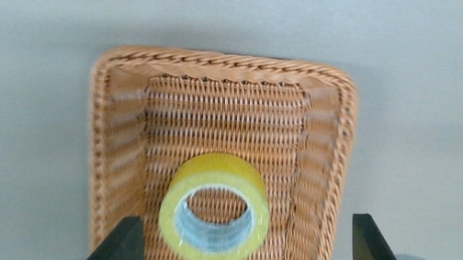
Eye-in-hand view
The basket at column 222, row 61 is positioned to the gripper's left.
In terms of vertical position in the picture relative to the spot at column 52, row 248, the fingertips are further up.
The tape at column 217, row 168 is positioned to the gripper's left.
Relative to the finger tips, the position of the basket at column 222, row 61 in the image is higher.
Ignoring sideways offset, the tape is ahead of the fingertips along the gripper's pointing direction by 0.20 m.
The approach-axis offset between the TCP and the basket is 0.16 m.
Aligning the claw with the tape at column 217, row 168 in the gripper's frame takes 0.04 m to the left and 0.04 m down.
